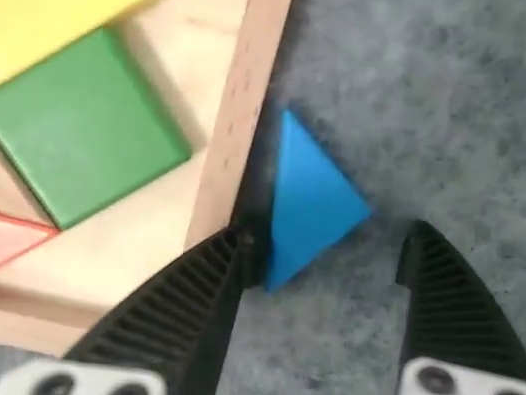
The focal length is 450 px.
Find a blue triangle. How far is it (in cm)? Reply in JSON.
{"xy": [310, 192], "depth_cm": 11.3}
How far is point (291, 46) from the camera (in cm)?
11.1
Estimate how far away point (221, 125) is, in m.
0.107
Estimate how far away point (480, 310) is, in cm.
8.9
